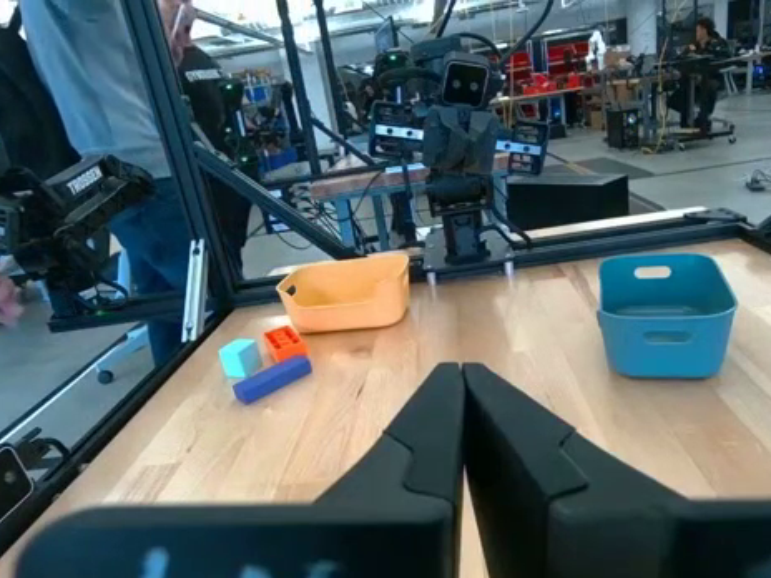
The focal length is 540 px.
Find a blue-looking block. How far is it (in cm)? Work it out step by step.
Location: (293, 367)
Edges: (236, 397), (307, 361)
Size in the image = √((307 - 236)² + (397 - 361)²) = 80 px
Actual size ≈ 7.6 cm
Distance = focal length × actual size / size in the image = 540 × 7.6 / 80 = 51.3 cm
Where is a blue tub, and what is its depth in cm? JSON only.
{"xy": [647, 283], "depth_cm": 54.2}
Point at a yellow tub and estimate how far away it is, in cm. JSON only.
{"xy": [368, 306], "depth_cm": 61.0}
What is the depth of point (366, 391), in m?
0.492
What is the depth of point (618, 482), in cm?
6.1
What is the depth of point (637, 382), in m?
0.436
